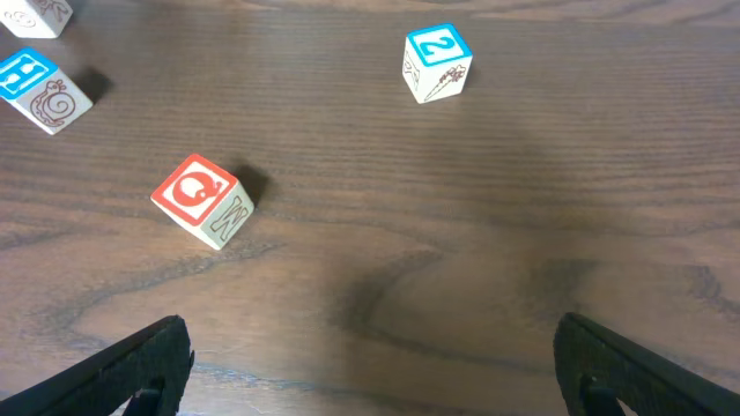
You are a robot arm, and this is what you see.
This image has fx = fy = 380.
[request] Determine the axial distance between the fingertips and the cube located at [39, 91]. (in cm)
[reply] 13.9 cm
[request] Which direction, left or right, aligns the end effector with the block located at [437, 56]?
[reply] right
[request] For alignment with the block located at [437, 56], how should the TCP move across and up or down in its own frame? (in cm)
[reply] right 3.9 cm / up 6.1 cm
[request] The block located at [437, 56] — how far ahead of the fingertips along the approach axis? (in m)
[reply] 0.152 m
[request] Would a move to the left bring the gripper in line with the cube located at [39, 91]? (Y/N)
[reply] Y
